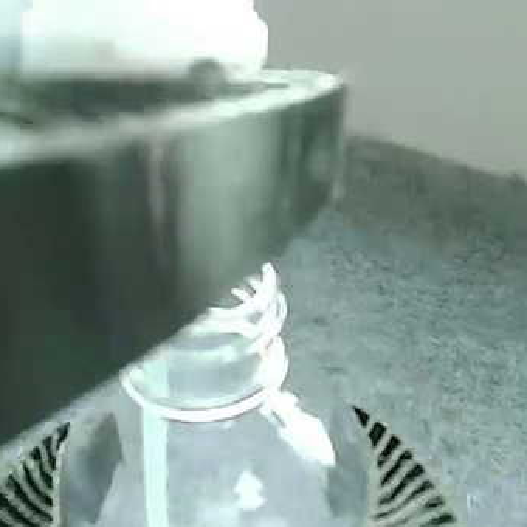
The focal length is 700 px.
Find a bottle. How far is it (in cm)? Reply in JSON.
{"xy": [216, 490], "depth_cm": 9.0}
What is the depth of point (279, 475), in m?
0.09
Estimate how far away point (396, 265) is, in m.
0.33
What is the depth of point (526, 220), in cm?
37.9
